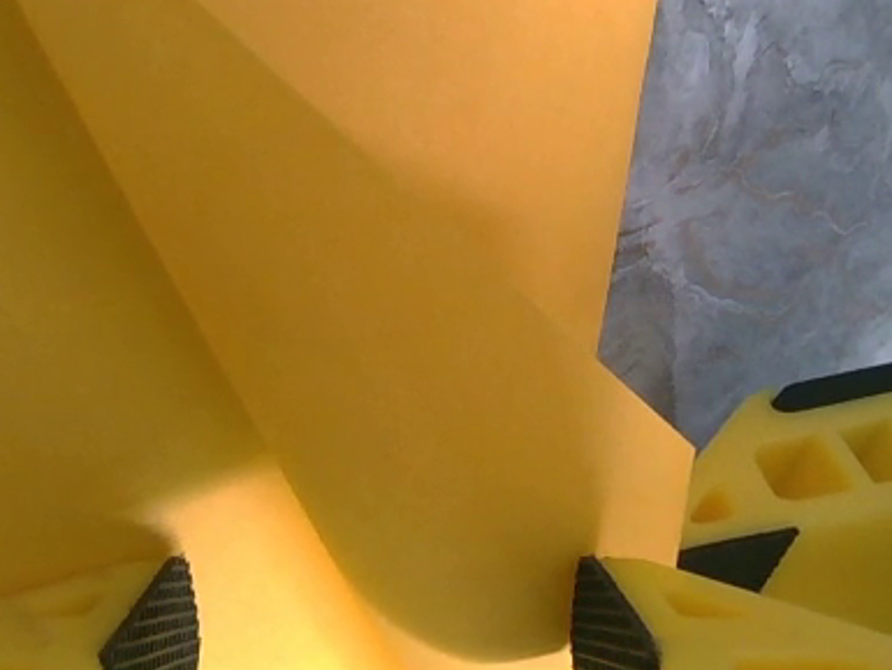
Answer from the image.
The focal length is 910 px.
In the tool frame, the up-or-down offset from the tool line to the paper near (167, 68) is 5.6 cm up.
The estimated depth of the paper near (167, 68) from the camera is 6.8 cm.
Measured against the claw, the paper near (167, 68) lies left.
